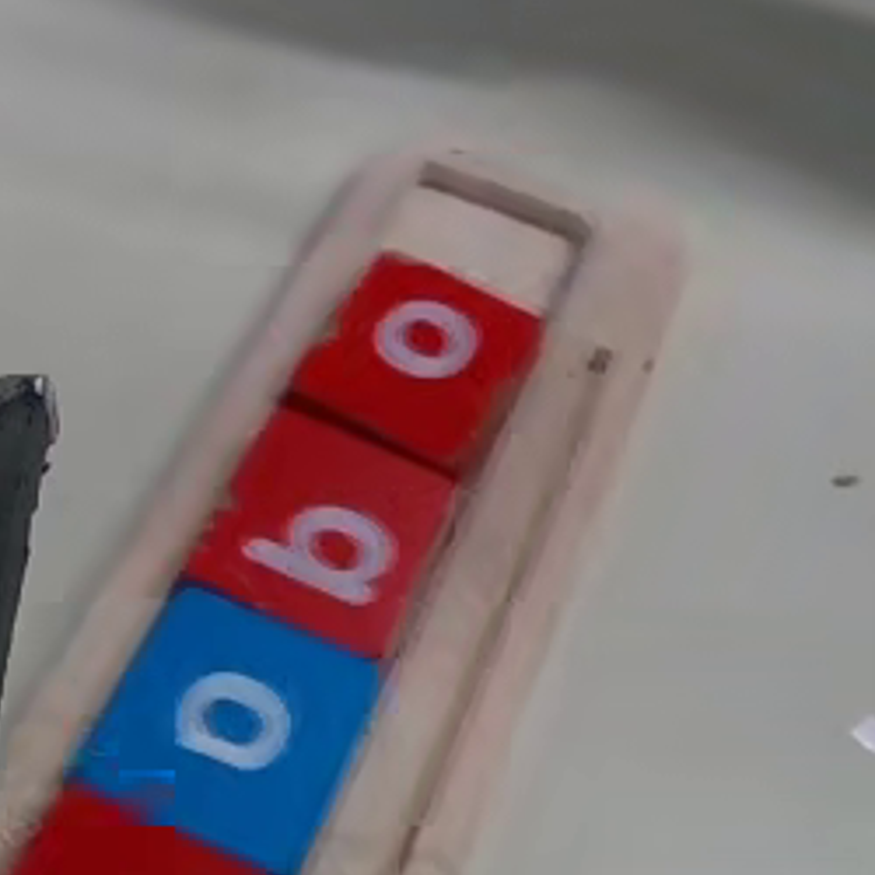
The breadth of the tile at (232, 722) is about 31 mm.
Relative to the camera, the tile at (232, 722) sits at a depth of 180 mm.
